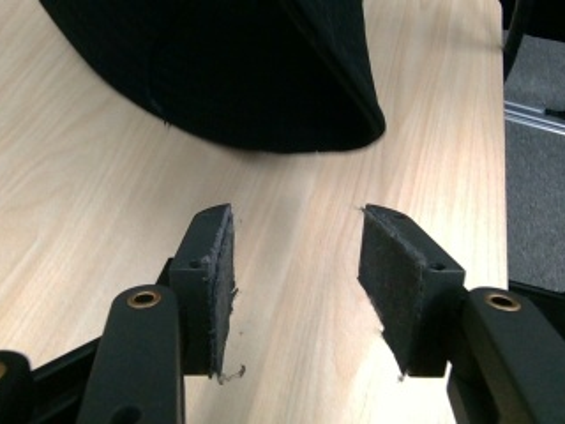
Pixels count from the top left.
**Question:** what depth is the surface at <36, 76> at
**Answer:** 23.8cm

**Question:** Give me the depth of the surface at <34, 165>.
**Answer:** 20.2cm

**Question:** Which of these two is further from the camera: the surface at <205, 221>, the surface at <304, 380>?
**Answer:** the surface at <304, 380>

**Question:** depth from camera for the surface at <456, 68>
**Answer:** 28.2cm

